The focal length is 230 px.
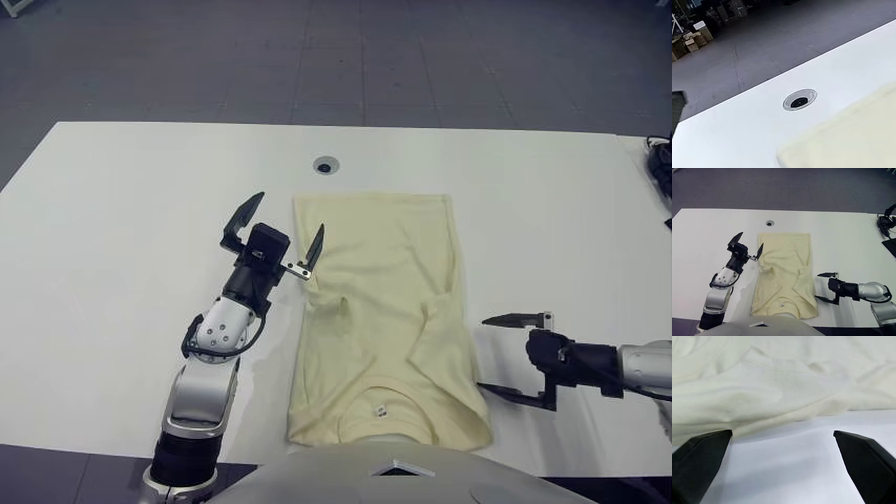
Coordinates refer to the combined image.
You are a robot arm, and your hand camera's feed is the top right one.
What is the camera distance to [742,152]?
0.372m

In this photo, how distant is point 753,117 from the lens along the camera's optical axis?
18.46 inches

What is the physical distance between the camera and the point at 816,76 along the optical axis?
1.698 ft

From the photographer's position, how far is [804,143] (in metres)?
0.324

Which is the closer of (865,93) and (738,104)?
(865,93)

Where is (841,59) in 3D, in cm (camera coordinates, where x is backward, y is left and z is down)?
(-54.3, -13.6, -5.9)

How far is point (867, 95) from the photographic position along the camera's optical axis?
364mm

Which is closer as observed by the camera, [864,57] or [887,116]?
[887,116]

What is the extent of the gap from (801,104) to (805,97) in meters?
0.027

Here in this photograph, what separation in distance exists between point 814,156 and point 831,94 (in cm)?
15.5

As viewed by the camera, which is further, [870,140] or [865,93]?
[865,93]

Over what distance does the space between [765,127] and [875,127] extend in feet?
0.643

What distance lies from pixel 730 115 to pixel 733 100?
0.275 feet

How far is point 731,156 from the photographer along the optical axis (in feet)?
1.238

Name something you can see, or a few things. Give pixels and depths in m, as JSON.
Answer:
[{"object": "T-shirt", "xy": [879, 160], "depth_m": 0.239}]

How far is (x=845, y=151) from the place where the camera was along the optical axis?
274 mm

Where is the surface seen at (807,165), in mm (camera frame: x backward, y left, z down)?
(-282, -29, 100)

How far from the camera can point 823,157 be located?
28.2 cm
